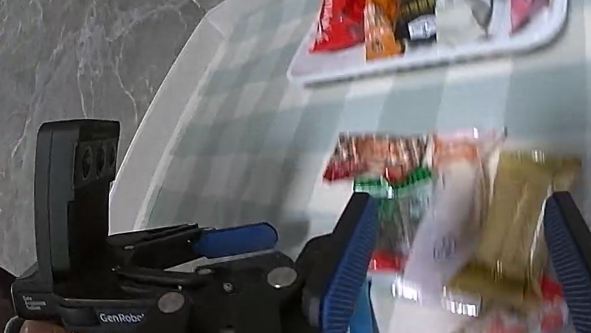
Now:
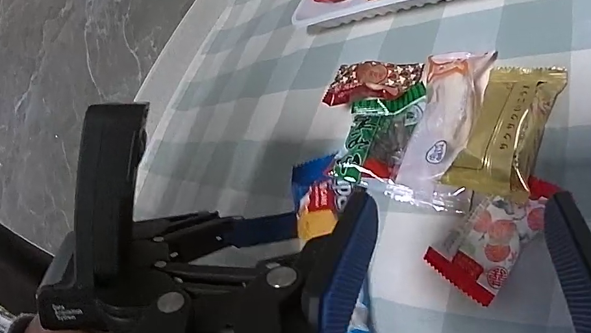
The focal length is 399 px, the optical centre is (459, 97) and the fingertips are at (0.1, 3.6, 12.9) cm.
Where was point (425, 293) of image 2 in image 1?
out of view
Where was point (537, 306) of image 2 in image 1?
out of view
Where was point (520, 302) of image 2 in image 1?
out of view
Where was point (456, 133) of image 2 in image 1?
[465, 228]
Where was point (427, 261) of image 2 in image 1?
out of view
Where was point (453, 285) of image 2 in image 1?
out of view
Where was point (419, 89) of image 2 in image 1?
[424, 171]
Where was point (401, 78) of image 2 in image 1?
[404, 156]
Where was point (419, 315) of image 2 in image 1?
out of view
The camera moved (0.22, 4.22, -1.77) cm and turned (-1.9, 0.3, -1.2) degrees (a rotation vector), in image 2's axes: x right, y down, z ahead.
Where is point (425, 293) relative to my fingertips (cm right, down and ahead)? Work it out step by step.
Match in image 1: out of view, so can't triangulate
Depth ~ 19.2 cm
Right of the camera ~ -1.8 cm
Down from the camera ~ 10.3 cm
From the fingertips = (right, down, depth) - fingertips = (-1.8, 10.3, 19.2) - (0.1, 3.6, 12.9) = (-1.9, 6.7, 6.3) cm
Between the fingers? no
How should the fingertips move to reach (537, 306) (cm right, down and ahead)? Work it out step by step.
Match in image 1: out of view, so can't triangulate
Depth ~ 16.3 cm
Right of the camera ~ 3.6 cm
Down from the camera ~ 9.6 cm
From the fingertips = (right, down, depth) - fingertips = (3.6, 9.6, 16.3) - (0.1, 3.6, 12.9) = (3.5, 6.0, 3.4) cm
Between the fingers? no
